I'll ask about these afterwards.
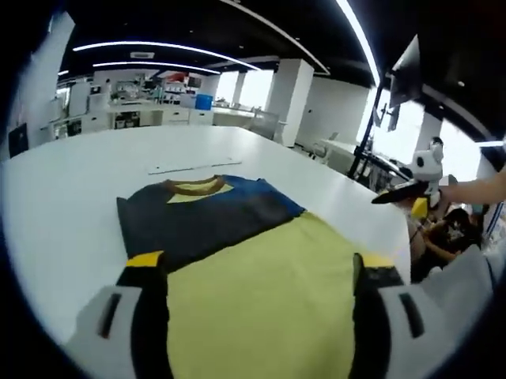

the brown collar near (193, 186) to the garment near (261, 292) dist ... 251 mm
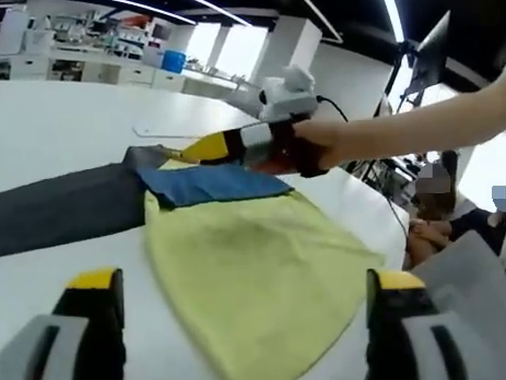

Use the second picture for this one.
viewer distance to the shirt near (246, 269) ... 262 mm
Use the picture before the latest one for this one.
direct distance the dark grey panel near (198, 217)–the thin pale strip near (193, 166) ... 221 mm
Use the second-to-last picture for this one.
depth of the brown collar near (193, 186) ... 335 mm
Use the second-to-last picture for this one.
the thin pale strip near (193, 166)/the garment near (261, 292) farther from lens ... The thin pale strip
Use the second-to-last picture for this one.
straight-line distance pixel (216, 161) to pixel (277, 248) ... 349 mm
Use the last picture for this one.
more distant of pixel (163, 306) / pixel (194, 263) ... Pixel (194, 263)
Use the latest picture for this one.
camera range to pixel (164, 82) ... 2220 mm
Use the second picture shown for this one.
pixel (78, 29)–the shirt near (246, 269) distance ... 6166 mm
